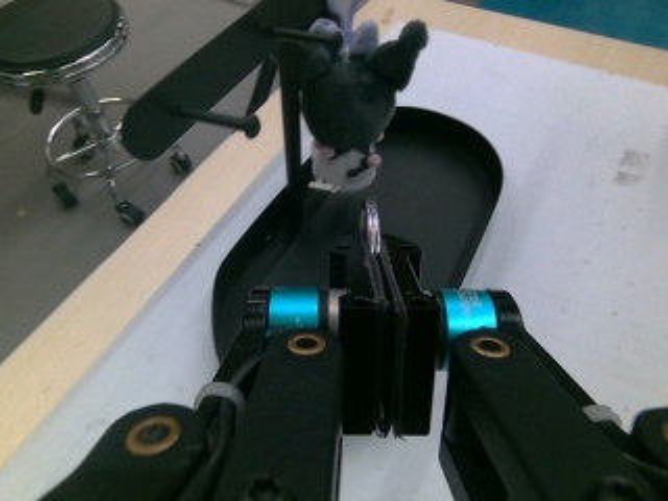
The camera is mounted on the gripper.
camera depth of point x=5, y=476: 267 millimeters.
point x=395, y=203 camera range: 389 millimeters.
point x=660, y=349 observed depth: 309 millimeters.
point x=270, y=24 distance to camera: 215 millimeters.
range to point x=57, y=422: 285 millimeters.
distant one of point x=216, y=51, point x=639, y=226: Point x=639, y=226.
